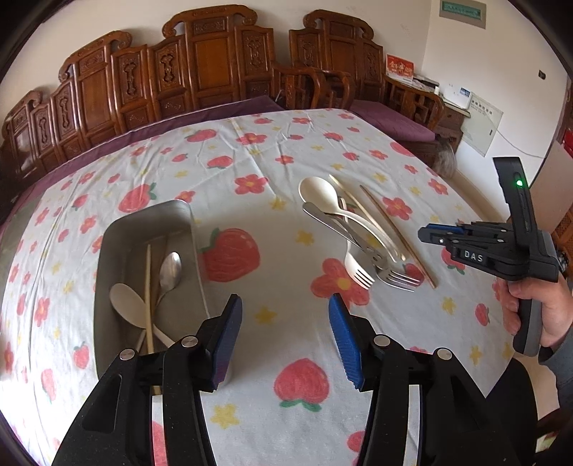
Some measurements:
| dist the metal spoon near (x=170, y=272) to the pale chopstick near (x=147, y=286) | 1.3 inches. |
| the metal spoon near (x=170, y=272) depth | 8.6 inches. |
| the cream spoon near (x=125, y=305) to the metal tray near (x=107, y=258) straight line | 2.4 inches. |
| nearer item, the pale chopstick near (x=147, y=286) vs pixel (x=224, y=181) | The pale chopstick near (x=147, y=286). |
| distance pixel (x=462, y=172) to pixel (x=337, y=427) | 77.3 inches. |
| the metal tray near (x=107, y=258) depth (from camera) | 7.7 inches. |
